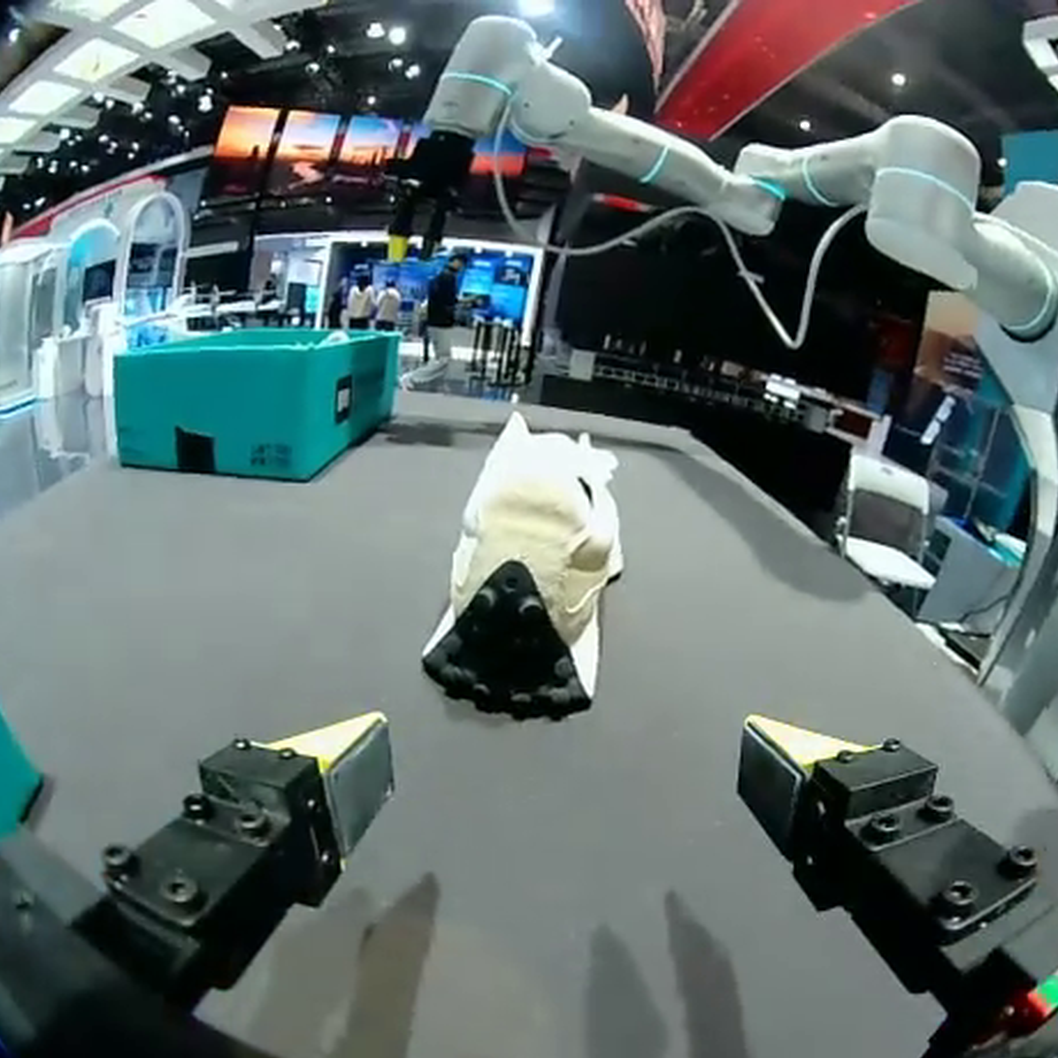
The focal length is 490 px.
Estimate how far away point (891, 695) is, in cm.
29.2
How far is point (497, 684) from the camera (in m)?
0.228
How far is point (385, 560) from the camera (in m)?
0.346
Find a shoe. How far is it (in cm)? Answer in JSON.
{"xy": [516, 642], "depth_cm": 21.6}
